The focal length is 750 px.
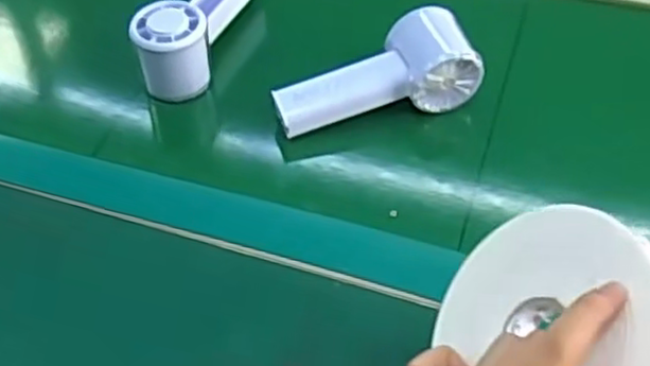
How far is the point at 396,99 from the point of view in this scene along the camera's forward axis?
0.562 metres

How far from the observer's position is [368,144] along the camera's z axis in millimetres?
581

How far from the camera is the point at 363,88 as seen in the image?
56.1 cm

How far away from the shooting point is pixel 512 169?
3.380ft

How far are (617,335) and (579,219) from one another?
62mm

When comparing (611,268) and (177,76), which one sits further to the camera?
(177,76)

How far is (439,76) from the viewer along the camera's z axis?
1.810 feet

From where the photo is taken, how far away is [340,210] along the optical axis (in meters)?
0.521

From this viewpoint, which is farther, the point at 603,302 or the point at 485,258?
the point at 485,258

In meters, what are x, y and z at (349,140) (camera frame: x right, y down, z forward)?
(0.018, -0.032, 0.577)

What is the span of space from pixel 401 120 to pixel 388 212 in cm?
9.1

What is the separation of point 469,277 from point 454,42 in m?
0.201

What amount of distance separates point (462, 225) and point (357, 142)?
11.0cm

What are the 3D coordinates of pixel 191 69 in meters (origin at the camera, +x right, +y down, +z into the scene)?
(-0.105, -0.089, 0.588)

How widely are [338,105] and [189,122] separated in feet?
0.444

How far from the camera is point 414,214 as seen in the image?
1.709 feet

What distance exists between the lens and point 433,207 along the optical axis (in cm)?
52.6

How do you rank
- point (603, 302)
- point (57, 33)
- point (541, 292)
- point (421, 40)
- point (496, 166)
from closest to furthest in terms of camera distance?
point (603, 302)
point (541, 292)
point (421, 40)
point (496, 166)
point (57, 33)

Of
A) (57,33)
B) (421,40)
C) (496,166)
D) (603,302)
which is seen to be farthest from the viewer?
(57,33)

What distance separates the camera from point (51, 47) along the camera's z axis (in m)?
1.571

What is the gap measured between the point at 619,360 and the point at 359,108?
28.0 cm

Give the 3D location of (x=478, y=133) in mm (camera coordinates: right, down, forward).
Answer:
(195, -64, 983)

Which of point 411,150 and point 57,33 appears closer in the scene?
point 411,150
